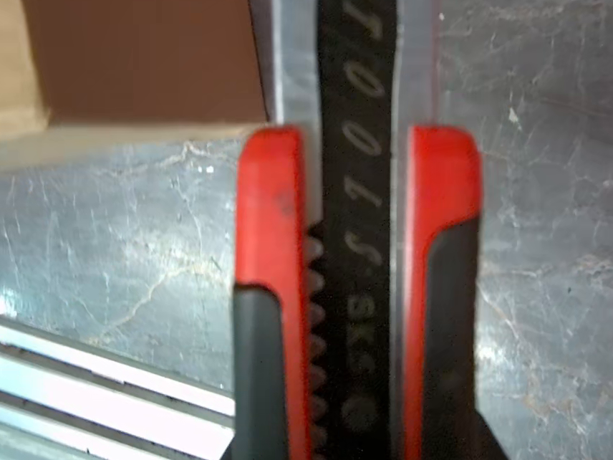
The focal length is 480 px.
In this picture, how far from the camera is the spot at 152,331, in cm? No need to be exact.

Around 31 cm.

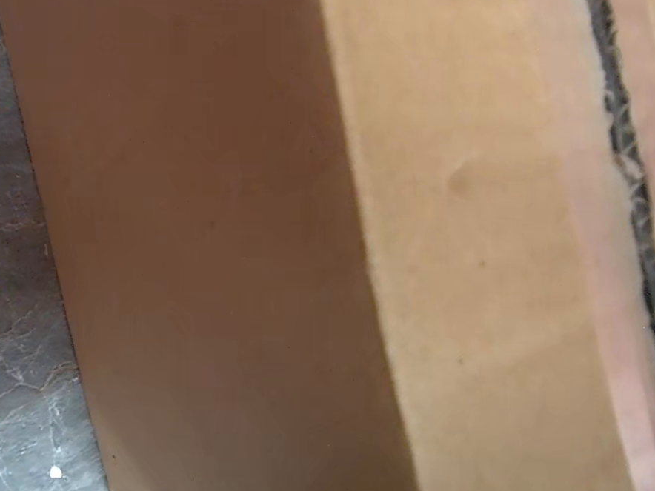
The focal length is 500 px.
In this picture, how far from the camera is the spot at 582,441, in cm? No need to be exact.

Around 9 cm.

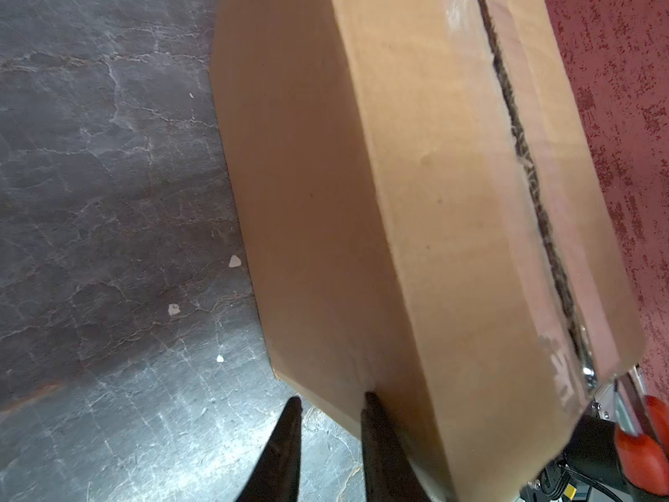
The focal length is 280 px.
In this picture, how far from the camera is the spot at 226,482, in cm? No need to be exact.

Around 18 cm.

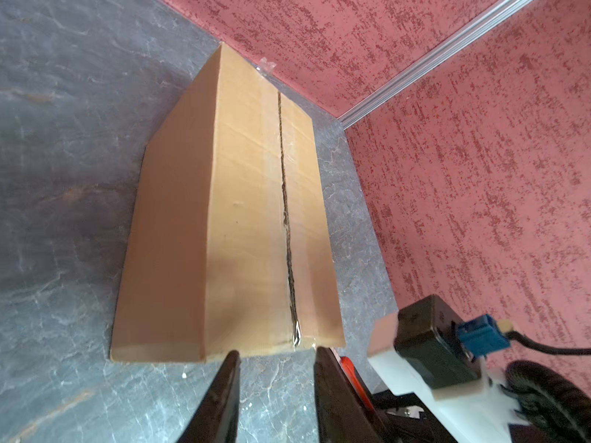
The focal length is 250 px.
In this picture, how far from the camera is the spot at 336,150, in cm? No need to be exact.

Around 75 cm.

